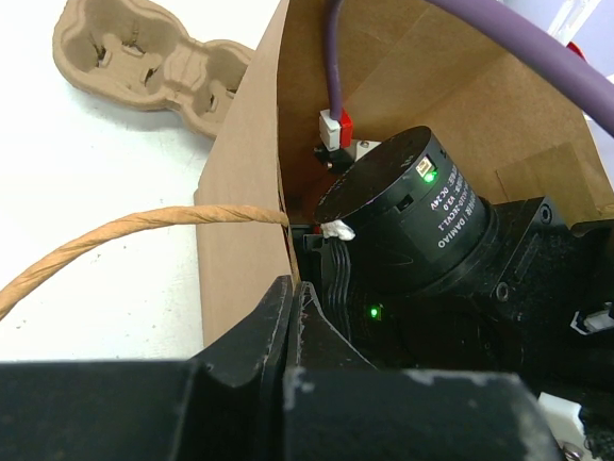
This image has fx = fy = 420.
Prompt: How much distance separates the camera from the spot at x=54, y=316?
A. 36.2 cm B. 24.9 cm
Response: A.

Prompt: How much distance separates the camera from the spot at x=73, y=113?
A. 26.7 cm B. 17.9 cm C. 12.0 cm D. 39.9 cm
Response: D.

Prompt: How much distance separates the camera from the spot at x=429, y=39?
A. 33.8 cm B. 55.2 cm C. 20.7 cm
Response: C.

